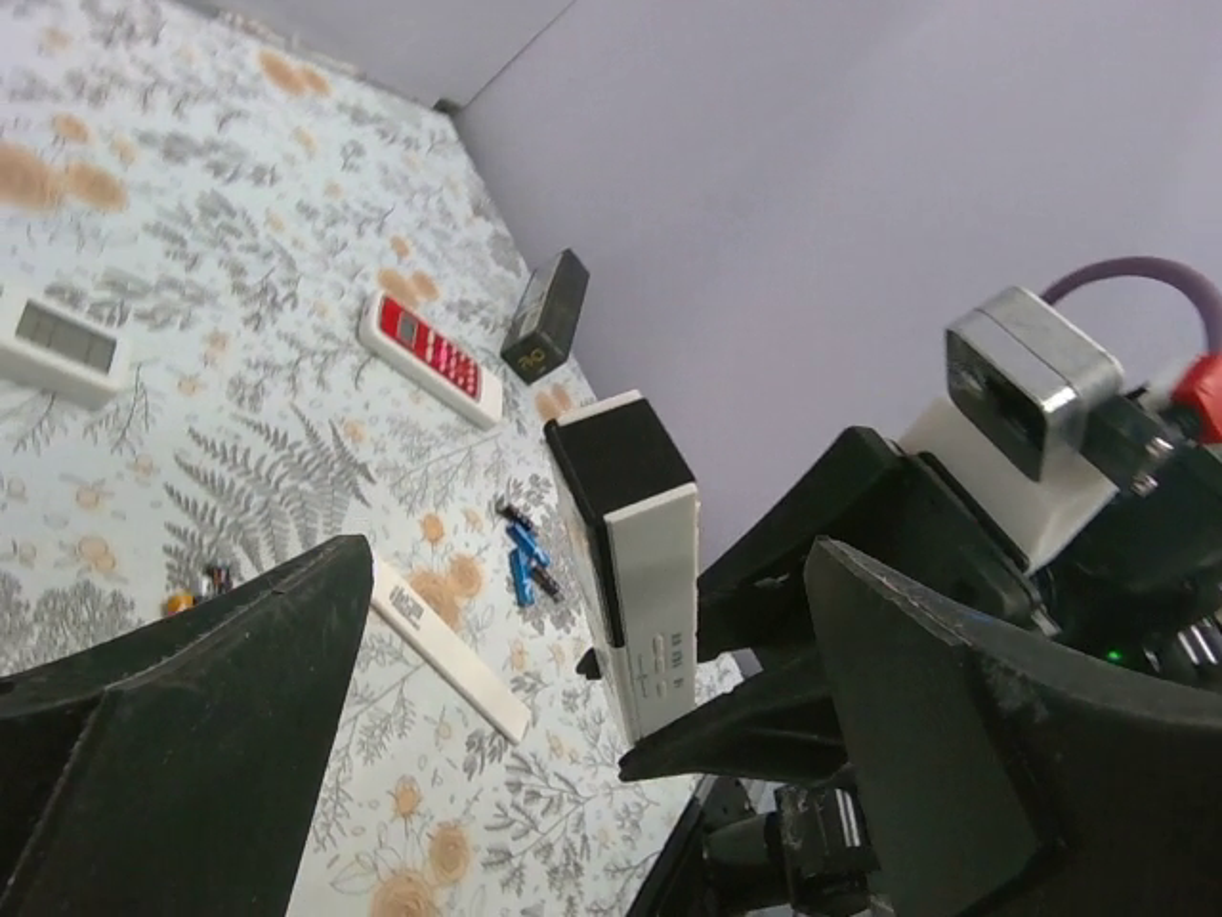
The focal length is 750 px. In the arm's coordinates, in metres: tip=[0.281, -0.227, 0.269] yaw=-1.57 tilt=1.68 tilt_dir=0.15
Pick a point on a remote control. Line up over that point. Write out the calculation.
Remote control: pixel (646, 574)
Where the gripper would land: (589, 556)
Gap right in the image: about 0.013 m
Gap up in the image: about 0.002 m
Image right, in the arm's axes = (cos(yaw), sin(yaw)) = (cos(-1.57), sin(-1.57)) = (0.001, -1.000)
Image up, in the arm's axes = (-sin(yaw), cos(yaw)) = (1.000, 0.001)
Move = gap right * image right + gap up * image up = 0.013 * (0.001, -1.000) + 0.002 * (1.000, 0.001) = (0.002, -0.013) m
New position = tip + move = (0.281, -0.227) + (0.002, -0.013) = (0.283, -0.240) m
Length of the move = sqrt(0.002^2 + (-0.013)^2) = 0.013 m
Lined up to begin with (within 0.02 m)? 0.013 < 0.02, so yes
